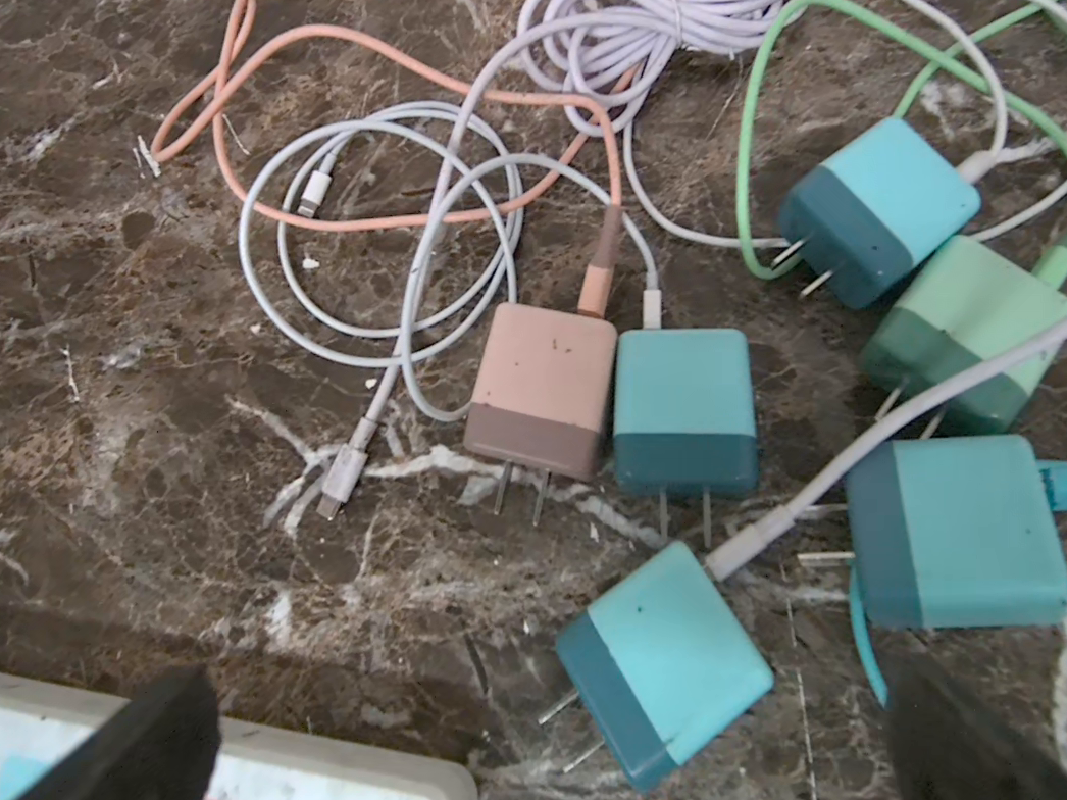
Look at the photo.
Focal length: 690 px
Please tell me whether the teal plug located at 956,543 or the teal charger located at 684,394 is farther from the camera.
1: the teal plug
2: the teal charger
2
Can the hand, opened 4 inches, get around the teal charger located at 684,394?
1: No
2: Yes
2
